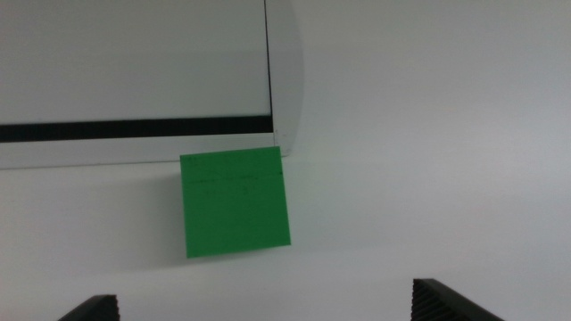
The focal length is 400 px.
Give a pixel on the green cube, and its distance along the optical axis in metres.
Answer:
(234, 202), 0.206 metres

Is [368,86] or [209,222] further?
[368,86]

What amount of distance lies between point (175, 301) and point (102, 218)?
0.216 ft

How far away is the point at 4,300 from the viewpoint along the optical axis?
236 mm

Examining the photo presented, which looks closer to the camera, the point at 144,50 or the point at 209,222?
the point at 209,222

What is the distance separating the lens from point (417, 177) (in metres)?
0.256

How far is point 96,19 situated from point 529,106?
0.282 meters

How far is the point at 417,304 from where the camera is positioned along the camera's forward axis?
0.117 m

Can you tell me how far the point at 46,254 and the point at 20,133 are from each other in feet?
0.244

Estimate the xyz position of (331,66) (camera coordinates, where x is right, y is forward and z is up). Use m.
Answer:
(0.030, 0.261, 0.061)

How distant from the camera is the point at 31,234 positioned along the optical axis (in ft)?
0.775

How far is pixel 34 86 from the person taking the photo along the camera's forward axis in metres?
0.246

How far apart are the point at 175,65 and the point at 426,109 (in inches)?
6.38

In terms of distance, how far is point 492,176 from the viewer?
25.7 centimetres

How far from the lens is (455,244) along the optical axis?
25.2 centimetres

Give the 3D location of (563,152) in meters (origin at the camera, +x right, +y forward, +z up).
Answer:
(0.178, 0.260, 0.006)

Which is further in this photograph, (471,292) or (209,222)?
(471,292)

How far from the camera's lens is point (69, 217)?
0.239 metres
